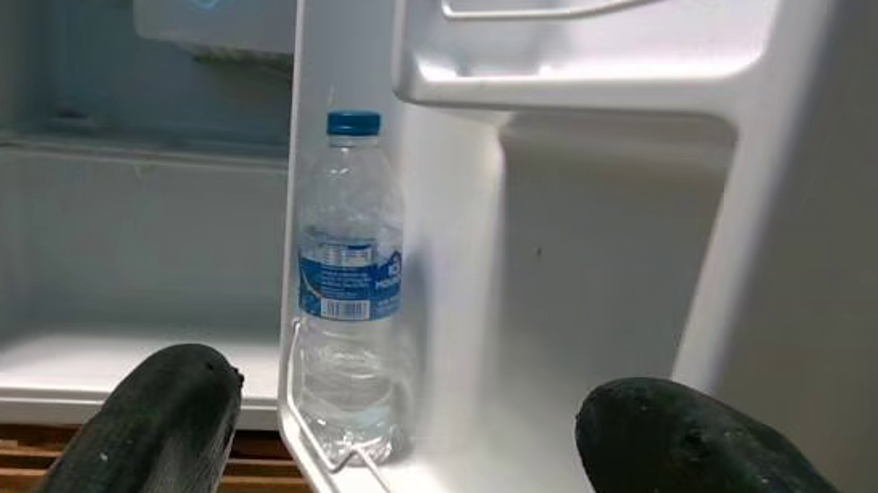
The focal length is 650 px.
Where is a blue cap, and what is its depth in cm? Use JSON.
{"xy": [344, 122], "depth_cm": 34.1}
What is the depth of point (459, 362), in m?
0.362
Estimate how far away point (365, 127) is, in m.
0.343
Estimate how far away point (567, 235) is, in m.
0.277
